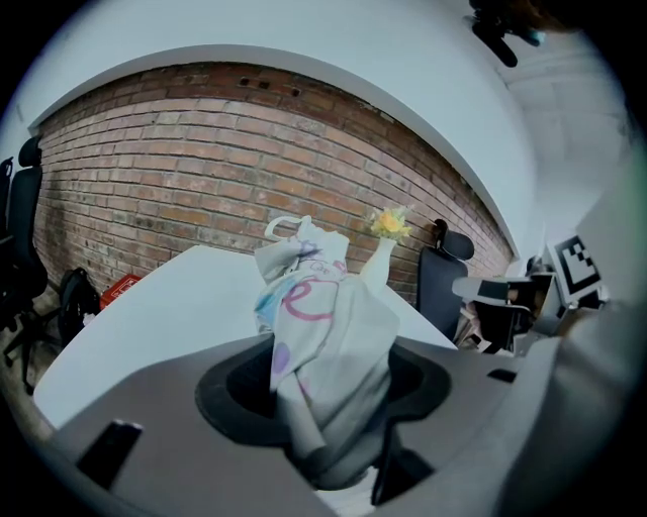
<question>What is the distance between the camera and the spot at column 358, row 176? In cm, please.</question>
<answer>54.1 centimeters</answer>
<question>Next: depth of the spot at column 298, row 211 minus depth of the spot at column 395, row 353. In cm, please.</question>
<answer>46.0 centimeters</answer>
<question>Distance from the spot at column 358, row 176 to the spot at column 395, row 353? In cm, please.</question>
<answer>60.5 centimeters</answer>
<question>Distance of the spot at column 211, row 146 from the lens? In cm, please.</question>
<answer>38.5 centimeters</answer>
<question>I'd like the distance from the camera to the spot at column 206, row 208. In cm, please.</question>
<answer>45.2 centimeters</answer>
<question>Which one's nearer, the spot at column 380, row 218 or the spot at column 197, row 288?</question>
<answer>the spot at column 197, row 288</answer>
